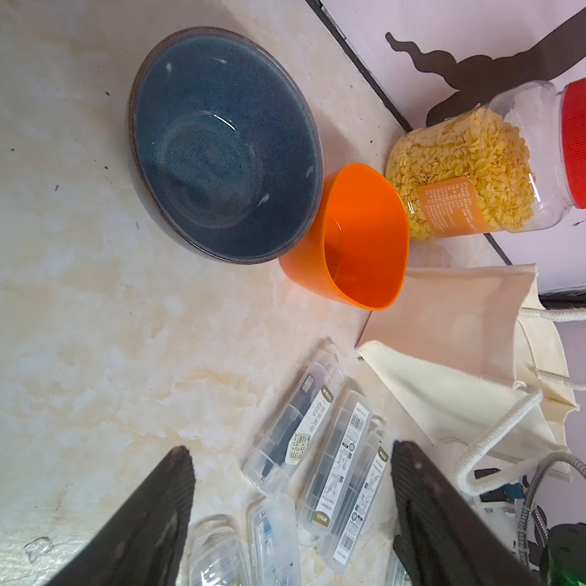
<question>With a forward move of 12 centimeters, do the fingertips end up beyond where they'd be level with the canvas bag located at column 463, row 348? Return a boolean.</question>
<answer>false</answer>
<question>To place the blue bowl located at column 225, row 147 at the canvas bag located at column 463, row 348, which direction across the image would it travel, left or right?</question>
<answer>right</answer>
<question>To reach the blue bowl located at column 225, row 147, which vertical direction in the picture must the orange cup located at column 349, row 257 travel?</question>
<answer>up</answer>
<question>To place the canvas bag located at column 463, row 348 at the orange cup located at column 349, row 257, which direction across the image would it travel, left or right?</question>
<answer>left</answer>
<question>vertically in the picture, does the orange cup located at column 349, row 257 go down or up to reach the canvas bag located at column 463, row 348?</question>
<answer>down</answer>
